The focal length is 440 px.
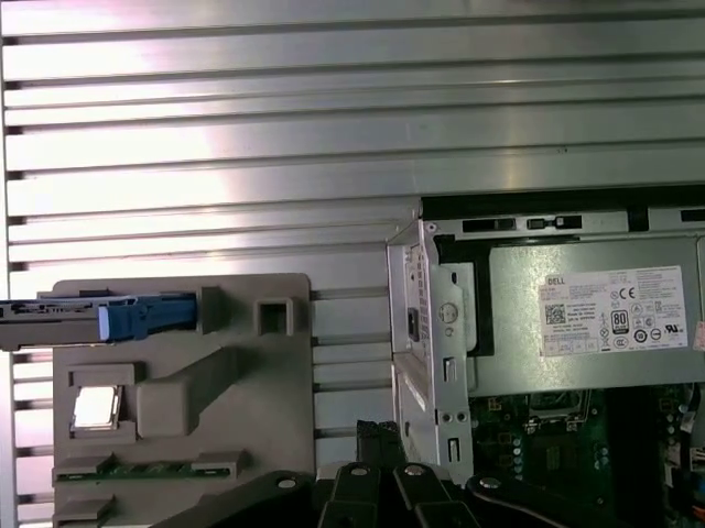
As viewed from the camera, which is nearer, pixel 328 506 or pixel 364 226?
pixel 328 506

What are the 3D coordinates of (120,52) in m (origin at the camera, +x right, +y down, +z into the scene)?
(-0.204, -0.191, 0.378)

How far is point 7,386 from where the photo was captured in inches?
14.52

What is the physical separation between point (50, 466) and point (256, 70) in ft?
1.260

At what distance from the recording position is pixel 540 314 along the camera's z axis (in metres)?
0.222

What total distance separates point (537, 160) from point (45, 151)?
432mm

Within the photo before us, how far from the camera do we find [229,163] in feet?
1.241

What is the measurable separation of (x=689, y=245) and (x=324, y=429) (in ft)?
0.954

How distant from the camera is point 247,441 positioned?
1.197 ft

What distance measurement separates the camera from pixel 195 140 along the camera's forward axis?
0.378 m

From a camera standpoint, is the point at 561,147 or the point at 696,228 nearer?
the point at 696,228

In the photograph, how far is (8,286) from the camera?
371 millimetres

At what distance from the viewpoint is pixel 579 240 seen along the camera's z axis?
221 millimetres

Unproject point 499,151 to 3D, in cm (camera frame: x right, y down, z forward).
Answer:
(13.0, -10.4, 38.4)

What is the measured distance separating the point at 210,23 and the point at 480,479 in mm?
413

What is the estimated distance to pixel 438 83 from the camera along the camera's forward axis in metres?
0.385

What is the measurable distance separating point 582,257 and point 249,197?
0.265 metres

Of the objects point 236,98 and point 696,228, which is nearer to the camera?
point 696,228

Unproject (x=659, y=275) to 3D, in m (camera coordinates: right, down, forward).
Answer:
(0.159, 0.003, 0.224)

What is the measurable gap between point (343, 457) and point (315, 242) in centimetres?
18.6

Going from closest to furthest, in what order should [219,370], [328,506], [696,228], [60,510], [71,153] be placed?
[328,506] → [696,228] → [219,370] → [60,510] → [71,153]

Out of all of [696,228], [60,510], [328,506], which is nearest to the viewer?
[328,506]

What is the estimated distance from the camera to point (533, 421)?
35.6 cm
